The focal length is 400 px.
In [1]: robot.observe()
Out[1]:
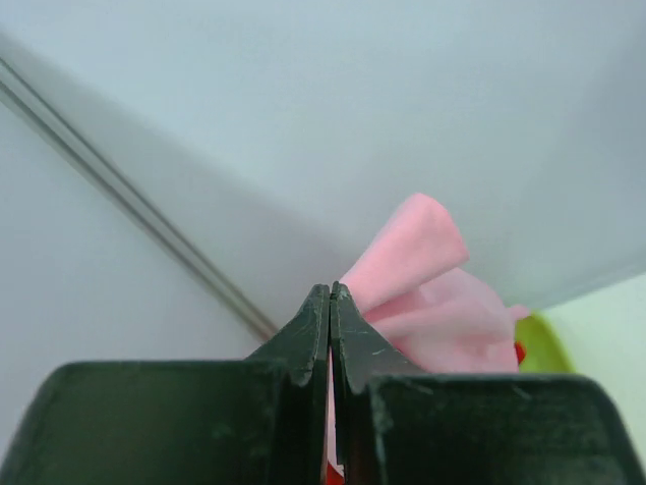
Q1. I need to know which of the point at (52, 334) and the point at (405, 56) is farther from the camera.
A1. the point at (405, 56)

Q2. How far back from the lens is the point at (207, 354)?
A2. 59.6 cm

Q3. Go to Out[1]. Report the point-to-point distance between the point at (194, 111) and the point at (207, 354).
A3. 34.6 cm

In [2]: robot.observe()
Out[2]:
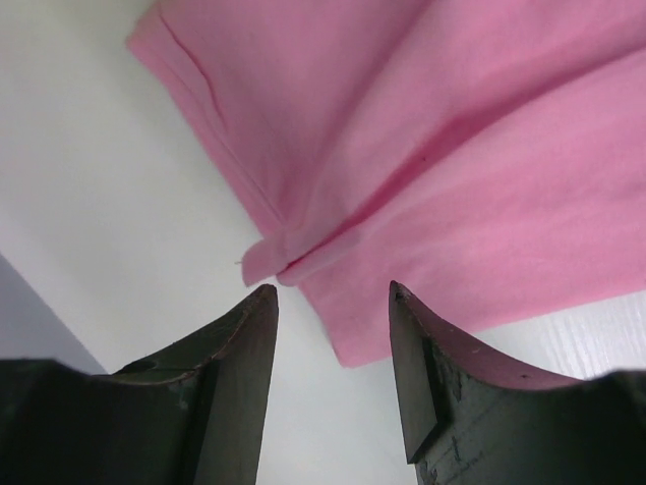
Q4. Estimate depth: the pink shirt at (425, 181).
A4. 18.0 cm

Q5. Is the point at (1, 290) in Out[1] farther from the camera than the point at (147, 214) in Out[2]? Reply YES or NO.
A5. YES

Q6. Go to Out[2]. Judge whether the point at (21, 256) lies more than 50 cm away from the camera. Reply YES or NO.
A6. NO

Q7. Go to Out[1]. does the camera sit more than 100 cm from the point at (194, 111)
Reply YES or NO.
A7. NO

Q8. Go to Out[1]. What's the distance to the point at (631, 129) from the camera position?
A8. 55.8 cm

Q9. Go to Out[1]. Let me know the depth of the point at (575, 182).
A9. 60.7 cm

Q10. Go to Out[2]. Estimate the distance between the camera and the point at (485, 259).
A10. 19.1 cm

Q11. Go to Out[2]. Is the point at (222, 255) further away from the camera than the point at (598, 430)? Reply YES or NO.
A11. YES

